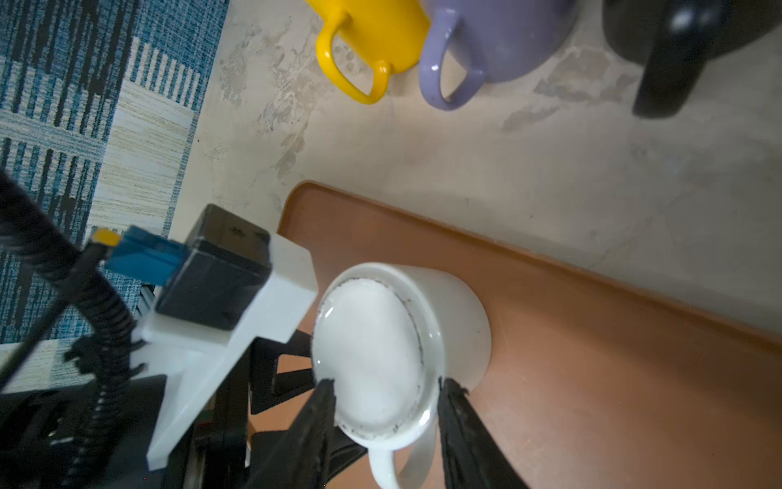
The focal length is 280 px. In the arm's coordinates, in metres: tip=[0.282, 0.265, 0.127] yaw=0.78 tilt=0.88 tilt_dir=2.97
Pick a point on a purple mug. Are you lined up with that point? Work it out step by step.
Purple mug: at (501, 36)
Spot straight below the gripper: (421, 379)
Offset right in the image ~ 0.041 m
Offset up in the image ~ 0.165 m
Image right, in the arm's axes = (cos(yaw), sin(yaw)) = (cos(0.78), sin(0.78)) = (0.711, 0.703)
Image up, in the arm's axes = (-sin(yaw), cos(yaw)) = (-0.703, 0.711)
Move = offset right * image right + offset up * image up = 0.041 * (0.711, 0.703) + 0.165 * (-0.703, 0.711) = (-0.087, 0.146) m
Target = tip + move = (0.282, 0.265) + (-0.087, 0.146) = (0.195, 0.411) m
Distance to move = sqrt((-0.087)**2 + 0.146**2) = 0.170 m
Lined up (within 0.02 m)? 0.170 >= 0.02, so no
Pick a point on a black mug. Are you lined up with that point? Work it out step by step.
Black mug: at (666, 34)
Spot straight below the gripper: (421, 379)
Offset right in the image ~ 0.094 m
Offset up in the image ~ 0.112 m
Image right, in the arm's axes = (cos(yaw), sin(yaw)) = (cos(0.78), sin(0.78)) = (0.711, 0.703)
Image up, in the arm's axes = (-sin(yaw), cos(yaw)) = (-0.703, 0.711)
Move = offset right * image right + offset up * image up = 0.094 * (0.711, 0.703) + 0.112 * (-0.703, 0.711) = (-0.012, 0.146) m
Target = tip + move = (0.282, 0.265) + (-0.012, 0.146) = (0.270, 0.411) m
Distance to move = sqrt((-0.012)**2 + 0.146**2) = 0.146 m
Lined up (within 0.02 m)? 0.146 >= 0.02, so no
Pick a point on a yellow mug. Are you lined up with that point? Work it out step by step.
Yellow mug: at (384, 27)
Spot straight below the gripper: (421, 379)
Offset right in the image ~ -0.034 m
Offset up in the image ~ 0.212 m
Image right, in the arm's axes = (cos(yaw), sin(yaw)) = (cos(0.78), sin(0.78)) = (0.711, 0.703)
Image up, in the arm's axes = (-sin(yaw), cos(yaw)) = (-0.703, 0.711)
Move = offset right * image right + offset up * image up = -0.034 * (0.711, 0.703) + 0.212 * (-0.703, 0.711) = (-0.173, 0.127) m
Target = tip + move = (0.282, 0.265) + (-0.173, 0.127) = (0.109, 0.392) m
Distance to move = sqrt((-0.173)**2 + 0.127**2) = 0.215 m
Lined up (within 0.02 m)? 0.215 >= 0.02, so no
